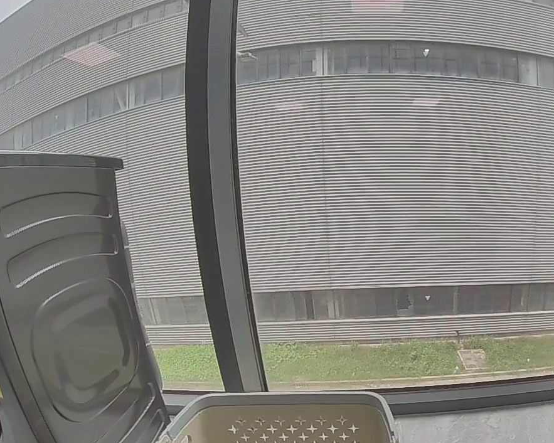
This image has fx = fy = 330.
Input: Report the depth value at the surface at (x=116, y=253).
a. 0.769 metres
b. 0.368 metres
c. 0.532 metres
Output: a.
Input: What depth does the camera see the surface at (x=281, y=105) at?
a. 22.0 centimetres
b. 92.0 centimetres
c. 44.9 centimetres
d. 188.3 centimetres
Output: b.
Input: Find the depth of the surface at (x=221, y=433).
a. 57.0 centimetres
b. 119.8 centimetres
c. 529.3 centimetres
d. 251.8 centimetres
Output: a.
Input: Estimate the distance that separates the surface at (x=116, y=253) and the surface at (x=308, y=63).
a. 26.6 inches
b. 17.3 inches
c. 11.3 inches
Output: a.
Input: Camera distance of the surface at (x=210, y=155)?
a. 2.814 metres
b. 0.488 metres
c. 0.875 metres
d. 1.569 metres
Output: c.
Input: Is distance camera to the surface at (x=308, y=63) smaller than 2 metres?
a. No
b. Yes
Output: b.
